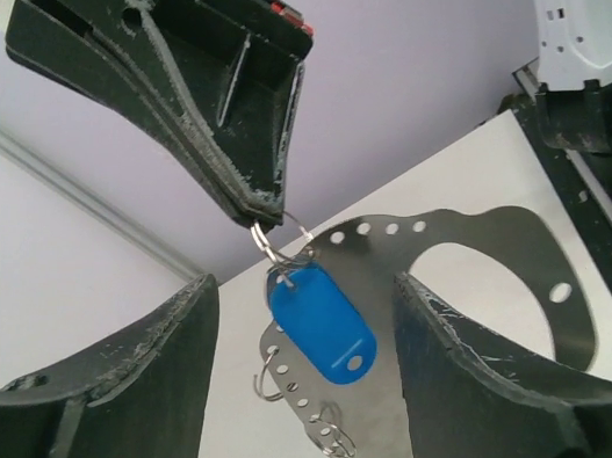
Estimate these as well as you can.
Looking at the image, how far left or right of the fingertips is the blue tag at (319, 320)?
0.5 cm right
